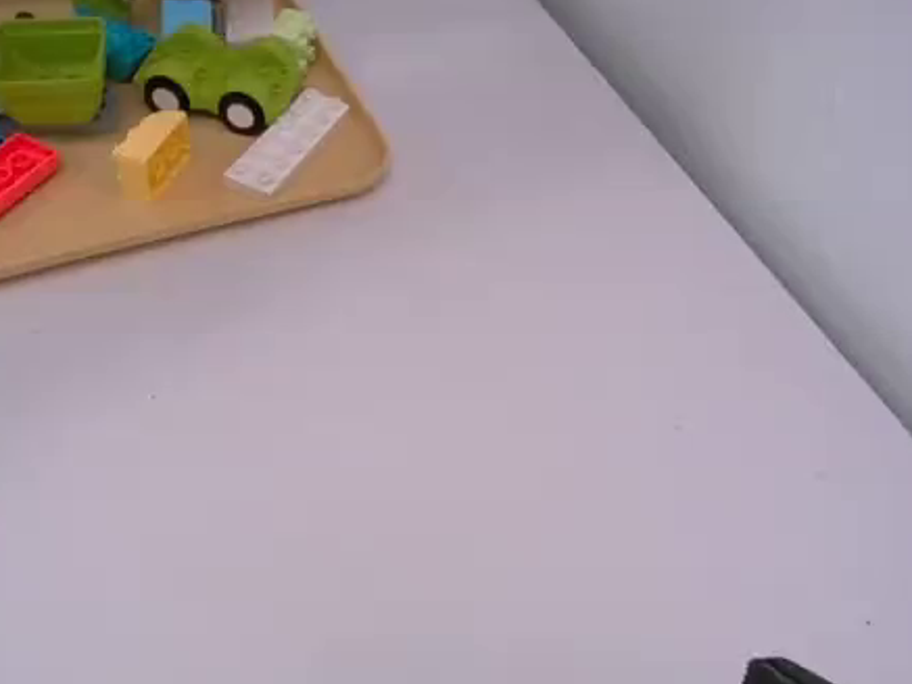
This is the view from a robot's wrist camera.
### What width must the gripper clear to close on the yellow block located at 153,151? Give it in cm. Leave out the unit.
3.4

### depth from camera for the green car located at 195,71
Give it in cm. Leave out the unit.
50.1

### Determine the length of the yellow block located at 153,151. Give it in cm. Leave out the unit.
5.5

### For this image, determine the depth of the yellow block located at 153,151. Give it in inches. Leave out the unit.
17.7

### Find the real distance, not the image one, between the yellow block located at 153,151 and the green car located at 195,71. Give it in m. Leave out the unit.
0.085

